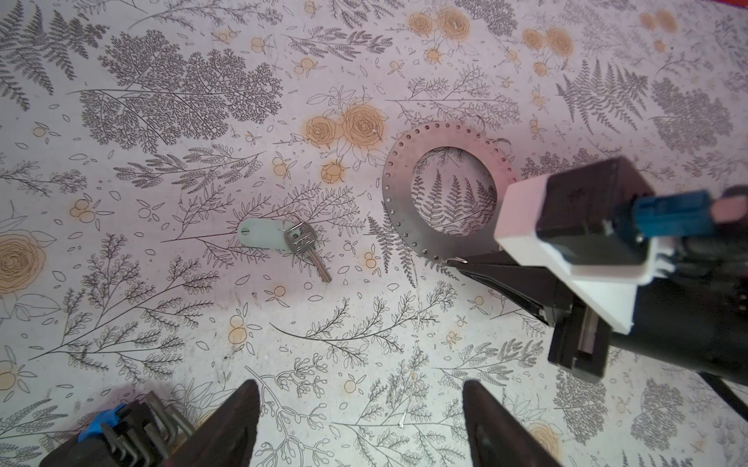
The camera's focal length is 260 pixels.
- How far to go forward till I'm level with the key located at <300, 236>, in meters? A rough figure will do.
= 0.14
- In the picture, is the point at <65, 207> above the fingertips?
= yes
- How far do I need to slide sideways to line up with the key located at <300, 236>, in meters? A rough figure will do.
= left 0.05
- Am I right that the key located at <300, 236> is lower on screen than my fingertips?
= no
